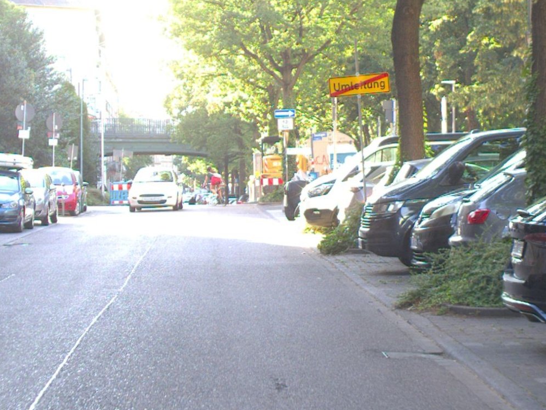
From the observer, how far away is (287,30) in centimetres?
7285

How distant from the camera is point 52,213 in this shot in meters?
49.7

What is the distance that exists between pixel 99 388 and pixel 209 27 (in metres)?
59.6

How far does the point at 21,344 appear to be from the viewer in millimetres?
15800

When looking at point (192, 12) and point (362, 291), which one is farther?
point (192, 12)

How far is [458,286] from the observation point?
1927 centimetres

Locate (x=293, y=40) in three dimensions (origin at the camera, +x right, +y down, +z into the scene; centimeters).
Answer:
(77, -619, 7151)

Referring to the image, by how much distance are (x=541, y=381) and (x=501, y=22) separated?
64367 millimetres

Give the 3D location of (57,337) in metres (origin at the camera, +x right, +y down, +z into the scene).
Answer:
(-1.86, 1.14, 16.23)

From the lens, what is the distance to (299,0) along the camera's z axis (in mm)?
77323

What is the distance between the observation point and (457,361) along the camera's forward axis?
15002 millimetres

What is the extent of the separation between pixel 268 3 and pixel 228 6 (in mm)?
3668

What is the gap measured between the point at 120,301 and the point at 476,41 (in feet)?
199

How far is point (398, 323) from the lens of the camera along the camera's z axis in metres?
18.0

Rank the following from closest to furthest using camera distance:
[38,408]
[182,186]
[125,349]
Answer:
[38,408], [125,349], [182,186]

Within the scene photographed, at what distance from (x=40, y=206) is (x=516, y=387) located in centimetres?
3298

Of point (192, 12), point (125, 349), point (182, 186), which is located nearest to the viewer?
point (125, 349)

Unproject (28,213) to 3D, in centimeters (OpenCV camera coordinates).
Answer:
(-575, 19, 4433)

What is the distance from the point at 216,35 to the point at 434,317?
54.1 m

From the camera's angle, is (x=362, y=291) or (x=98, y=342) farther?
(x=362, y=291)

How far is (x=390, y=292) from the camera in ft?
73.6

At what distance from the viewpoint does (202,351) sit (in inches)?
599
